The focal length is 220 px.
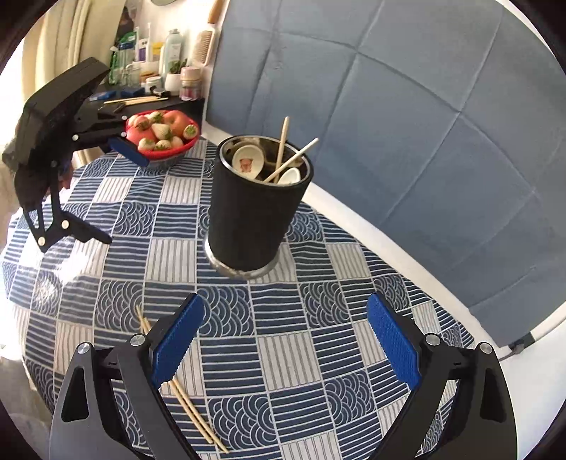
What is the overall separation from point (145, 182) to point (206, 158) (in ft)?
0.498

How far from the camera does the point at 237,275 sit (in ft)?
0.974

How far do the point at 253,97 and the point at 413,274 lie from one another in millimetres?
549

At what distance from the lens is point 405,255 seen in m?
0.434

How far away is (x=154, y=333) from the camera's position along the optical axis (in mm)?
73

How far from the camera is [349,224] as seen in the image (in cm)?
44.2

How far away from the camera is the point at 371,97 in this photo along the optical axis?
0.308 meters

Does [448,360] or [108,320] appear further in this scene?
[108,320]

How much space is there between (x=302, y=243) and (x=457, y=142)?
339 mm

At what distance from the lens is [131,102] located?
1.412ft

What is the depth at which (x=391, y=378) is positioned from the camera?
0.837 feet

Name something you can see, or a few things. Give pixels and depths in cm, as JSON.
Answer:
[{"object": "cup", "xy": [253, 216], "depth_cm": 21.7}, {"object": "chopsticks", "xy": [187, 406], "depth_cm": 17.1}]

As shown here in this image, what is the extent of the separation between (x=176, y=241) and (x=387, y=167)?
0.393 meters

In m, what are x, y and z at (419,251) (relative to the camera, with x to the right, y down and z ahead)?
(0.302, 0.034, 0.412)

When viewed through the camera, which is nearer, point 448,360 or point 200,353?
point 448,360

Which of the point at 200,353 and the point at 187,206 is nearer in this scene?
the point at 200,353

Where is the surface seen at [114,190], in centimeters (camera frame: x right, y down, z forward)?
(-32.3, -8.7, 32.2)

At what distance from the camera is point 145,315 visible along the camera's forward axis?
0.224m
